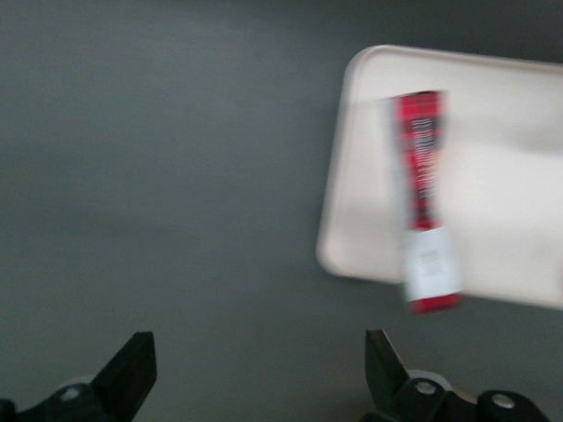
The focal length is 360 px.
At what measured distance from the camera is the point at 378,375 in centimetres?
12.2

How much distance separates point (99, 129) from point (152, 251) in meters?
0.161

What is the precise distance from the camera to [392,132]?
40.7cm

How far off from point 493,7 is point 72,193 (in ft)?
1.713

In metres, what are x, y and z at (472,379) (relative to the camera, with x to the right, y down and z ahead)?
(0.251, 0.222, 0.468)

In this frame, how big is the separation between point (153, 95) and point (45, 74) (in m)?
0.130

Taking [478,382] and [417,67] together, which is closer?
[417,67]

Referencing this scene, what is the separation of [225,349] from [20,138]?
37.1 centimetres

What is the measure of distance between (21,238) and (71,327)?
0.454ft

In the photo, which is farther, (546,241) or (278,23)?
(546,241)

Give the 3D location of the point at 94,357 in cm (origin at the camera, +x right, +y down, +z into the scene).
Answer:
(-26.6, 20.8, 50.9)

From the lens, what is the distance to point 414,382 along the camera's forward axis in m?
0.104

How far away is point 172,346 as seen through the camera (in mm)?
493

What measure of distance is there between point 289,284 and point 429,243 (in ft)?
0.577

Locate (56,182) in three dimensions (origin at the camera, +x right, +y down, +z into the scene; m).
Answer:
(-0.282, -0.036, 0.453)

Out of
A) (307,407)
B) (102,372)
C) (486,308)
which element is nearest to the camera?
(102,372)

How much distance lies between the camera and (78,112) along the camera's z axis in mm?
430

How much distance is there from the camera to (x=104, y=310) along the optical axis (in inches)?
19.30

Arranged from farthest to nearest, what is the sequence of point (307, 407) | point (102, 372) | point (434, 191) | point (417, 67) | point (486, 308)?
point (307, 407)
point (486, 308)
point (434, 191)
point (417, 67)
point (102, 372)

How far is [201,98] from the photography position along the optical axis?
414mm

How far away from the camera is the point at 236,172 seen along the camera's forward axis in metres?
0.431

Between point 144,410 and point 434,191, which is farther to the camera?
point 144,410

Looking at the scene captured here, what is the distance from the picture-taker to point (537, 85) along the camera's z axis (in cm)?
38.3
